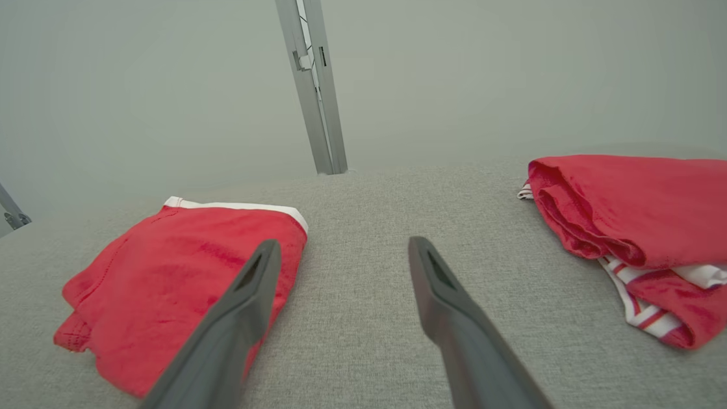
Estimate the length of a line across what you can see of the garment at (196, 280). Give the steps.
Actual size ≈ 17.0 cm
Edges: (96, 356), (292, 208)
Apparent size = √((292 − 96)² + (356 − 208)²) = 246 px
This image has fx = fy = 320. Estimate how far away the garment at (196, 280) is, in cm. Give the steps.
Depth = focal length × actual size ÷ apparent size = 320 × 17.0 ÷ 246 = 22.1 cm
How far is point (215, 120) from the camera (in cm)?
72.4
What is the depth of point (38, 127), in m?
0.795
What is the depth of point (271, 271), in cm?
9.9
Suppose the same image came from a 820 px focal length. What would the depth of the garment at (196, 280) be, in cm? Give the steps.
Depth = focal length × actual size ÷ apparent size = 820 × 17.0 ÷ 246 = 56.7 cm
